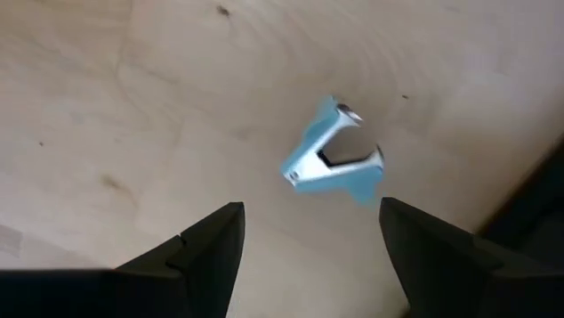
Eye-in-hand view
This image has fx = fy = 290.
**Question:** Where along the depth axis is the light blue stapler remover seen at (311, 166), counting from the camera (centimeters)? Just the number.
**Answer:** 15.5

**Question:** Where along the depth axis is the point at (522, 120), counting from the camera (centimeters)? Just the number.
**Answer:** 14.8

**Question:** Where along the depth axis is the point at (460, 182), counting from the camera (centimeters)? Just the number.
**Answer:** 16.3

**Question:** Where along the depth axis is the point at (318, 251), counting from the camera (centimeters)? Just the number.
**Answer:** 19.0

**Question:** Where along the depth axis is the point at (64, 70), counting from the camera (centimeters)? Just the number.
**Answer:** 16.5

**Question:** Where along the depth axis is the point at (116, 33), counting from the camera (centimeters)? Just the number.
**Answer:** 15.5

